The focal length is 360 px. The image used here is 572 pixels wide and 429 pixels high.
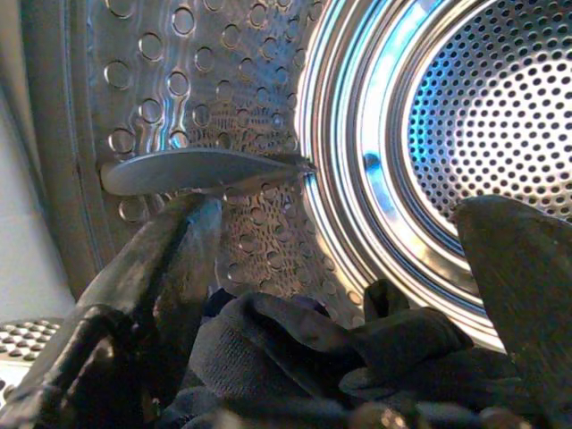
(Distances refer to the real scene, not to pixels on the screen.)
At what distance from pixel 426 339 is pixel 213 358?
3.02 inches

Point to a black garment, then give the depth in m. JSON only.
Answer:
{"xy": [295, 349], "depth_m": 0.121}

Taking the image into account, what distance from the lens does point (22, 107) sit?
218 mm

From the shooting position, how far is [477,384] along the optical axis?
121mm

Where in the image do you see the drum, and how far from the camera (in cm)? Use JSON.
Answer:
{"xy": [464, 116], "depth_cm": 47.9}

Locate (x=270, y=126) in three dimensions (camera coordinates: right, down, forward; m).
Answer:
(-0.022, -0.115, 0.497)

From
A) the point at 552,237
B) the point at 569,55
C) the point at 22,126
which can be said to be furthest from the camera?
the point at 569,55

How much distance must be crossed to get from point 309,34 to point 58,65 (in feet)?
1.084

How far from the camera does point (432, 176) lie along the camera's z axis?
0.515 meters

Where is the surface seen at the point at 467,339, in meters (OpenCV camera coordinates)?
(0.073, 0.052, 0.144)

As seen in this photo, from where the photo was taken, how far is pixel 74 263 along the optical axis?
24.6 centimetres

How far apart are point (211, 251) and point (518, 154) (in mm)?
491

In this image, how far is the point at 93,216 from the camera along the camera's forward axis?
0.268 metres

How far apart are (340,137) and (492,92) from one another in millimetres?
201

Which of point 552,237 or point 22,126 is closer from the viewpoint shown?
point 552,237

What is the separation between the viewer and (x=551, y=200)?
44.6 cm

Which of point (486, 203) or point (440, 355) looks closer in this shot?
point (486, 203)

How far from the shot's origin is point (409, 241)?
516 millimetres

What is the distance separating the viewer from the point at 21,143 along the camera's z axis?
21.7cm
